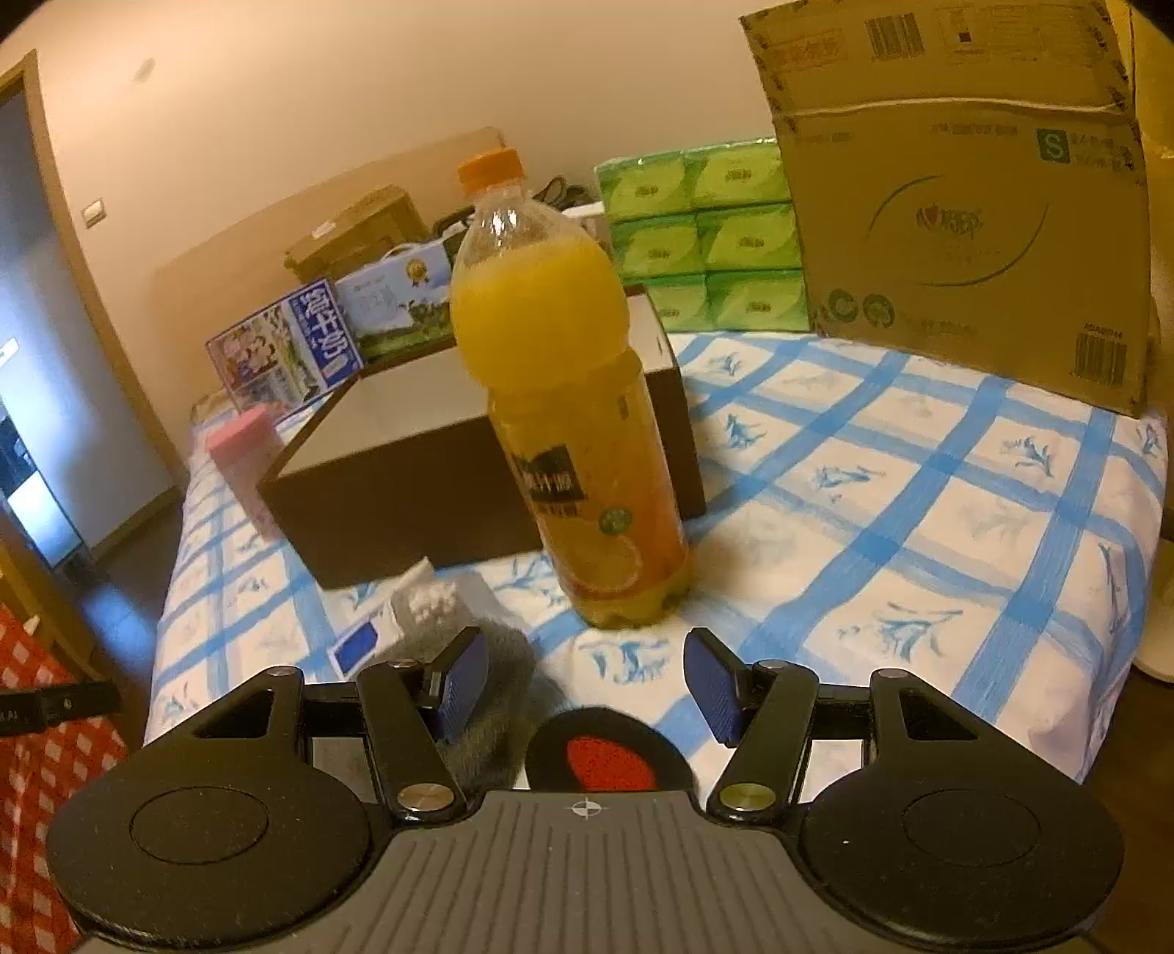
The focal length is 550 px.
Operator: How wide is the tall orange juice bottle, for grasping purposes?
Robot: about 7.8 centimeters
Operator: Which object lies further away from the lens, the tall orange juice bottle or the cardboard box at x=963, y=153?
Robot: the cardboard box
